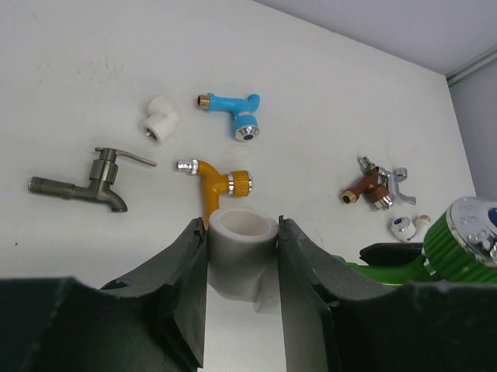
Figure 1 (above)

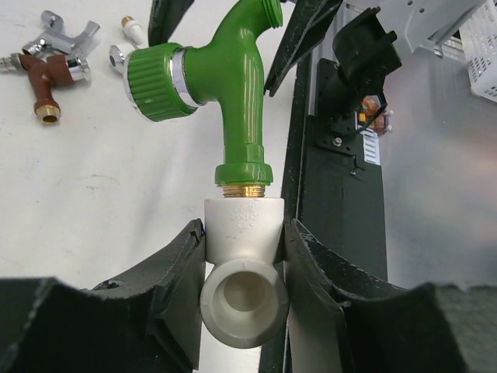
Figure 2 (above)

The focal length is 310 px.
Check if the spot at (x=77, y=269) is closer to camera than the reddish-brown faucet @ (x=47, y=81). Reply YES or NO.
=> YES
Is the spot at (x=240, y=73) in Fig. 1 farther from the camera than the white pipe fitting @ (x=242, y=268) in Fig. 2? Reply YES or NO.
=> YES
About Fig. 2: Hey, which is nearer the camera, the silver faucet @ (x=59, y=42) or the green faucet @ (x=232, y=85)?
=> the green faucet
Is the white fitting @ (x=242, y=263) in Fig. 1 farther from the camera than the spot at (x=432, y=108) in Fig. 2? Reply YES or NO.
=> NO
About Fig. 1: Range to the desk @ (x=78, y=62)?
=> ~40.8 cm
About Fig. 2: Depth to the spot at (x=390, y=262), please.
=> ~42.4 cm
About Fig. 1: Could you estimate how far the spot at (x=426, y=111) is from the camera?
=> ~74.3 cm
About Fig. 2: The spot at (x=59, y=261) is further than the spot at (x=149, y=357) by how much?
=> ~25.4 cm
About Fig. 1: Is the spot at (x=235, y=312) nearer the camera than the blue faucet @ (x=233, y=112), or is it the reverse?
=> the spot at (x=235, y=312)
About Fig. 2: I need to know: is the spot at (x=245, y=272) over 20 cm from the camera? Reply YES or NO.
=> NO
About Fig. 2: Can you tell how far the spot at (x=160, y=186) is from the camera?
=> ~38.2 cm
